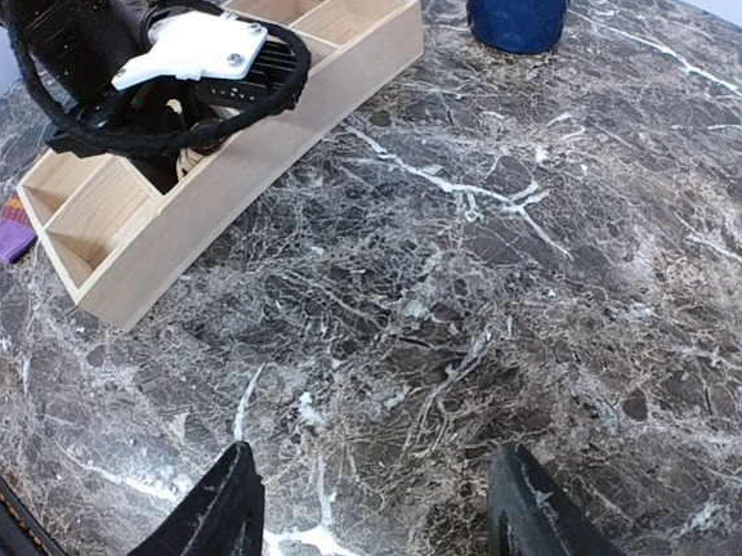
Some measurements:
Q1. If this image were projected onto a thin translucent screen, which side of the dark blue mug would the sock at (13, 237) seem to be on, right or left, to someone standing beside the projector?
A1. Left

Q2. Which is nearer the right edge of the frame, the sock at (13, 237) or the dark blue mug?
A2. The dark blue mug

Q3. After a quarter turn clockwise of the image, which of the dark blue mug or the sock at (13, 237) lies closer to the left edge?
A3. The sock

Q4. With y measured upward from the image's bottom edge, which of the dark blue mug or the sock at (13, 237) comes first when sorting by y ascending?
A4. The sock

